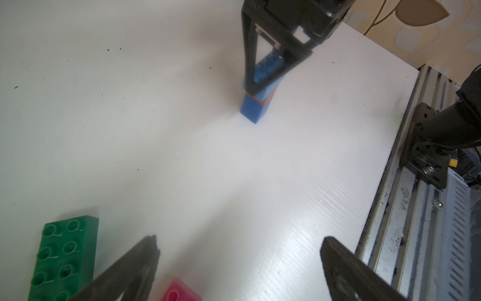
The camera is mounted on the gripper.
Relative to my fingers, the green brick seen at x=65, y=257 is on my left.
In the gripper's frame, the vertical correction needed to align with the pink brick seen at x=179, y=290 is 80 mm down.
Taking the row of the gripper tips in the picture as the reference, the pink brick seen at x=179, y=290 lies below it.
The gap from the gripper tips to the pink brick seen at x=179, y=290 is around 97 mm.
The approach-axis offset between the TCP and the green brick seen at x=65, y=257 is 23 mm.
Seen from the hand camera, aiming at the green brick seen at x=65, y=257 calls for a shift down.
